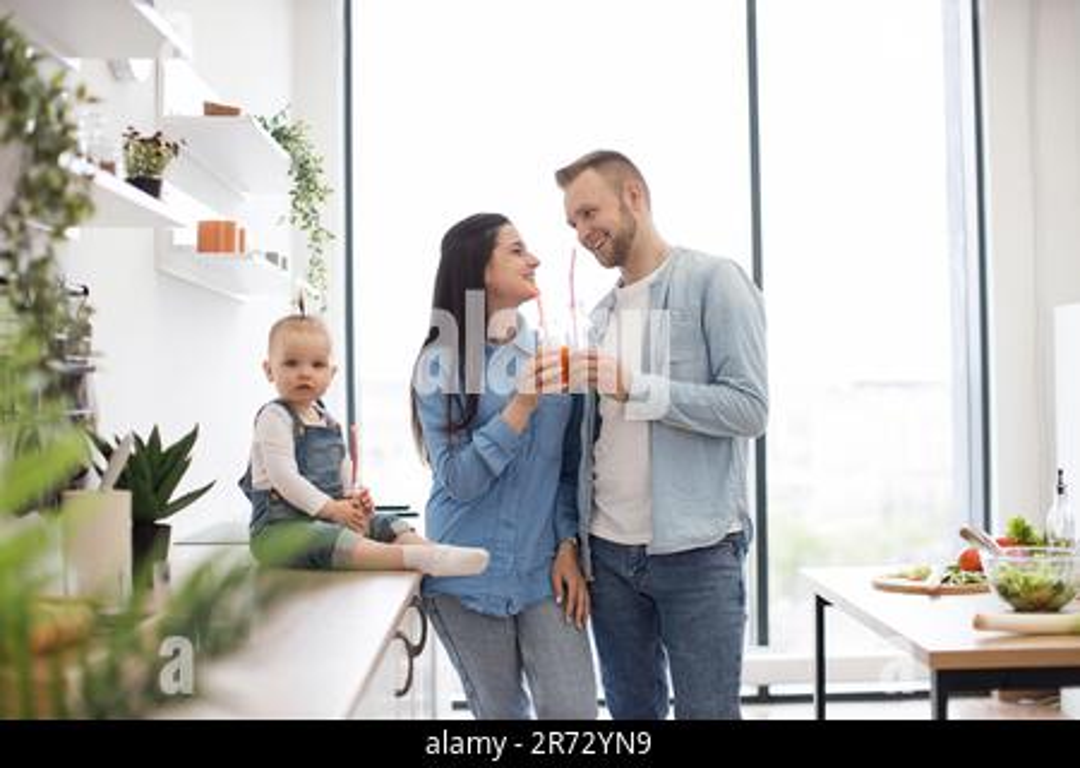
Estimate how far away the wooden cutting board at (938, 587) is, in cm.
260.2
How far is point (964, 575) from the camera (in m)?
2.682
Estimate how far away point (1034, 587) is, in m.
2.234
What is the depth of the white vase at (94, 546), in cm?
146.5
